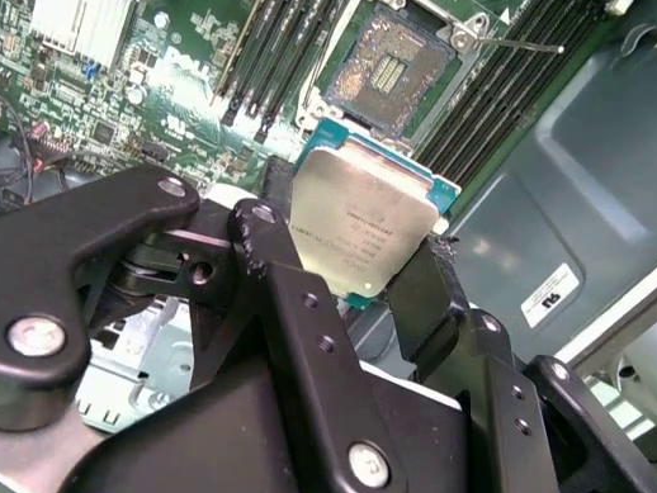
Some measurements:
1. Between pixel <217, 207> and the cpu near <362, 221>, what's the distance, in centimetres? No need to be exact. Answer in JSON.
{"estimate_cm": 5}
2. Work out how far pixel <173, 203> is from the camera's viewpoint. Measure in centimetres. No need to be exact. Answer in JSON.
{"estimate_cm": 10}
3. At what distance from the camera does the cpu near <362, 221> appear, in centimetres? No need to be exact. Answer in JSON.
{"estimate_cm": 15}
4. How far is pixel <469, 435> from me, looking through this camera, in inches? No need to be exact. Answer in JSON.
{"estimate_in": 3}
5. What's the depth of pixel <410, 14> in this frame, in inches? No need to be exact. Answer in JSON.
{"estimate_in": 10}
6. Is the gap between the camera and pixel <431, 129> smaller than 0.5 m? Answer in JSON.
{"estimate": true}
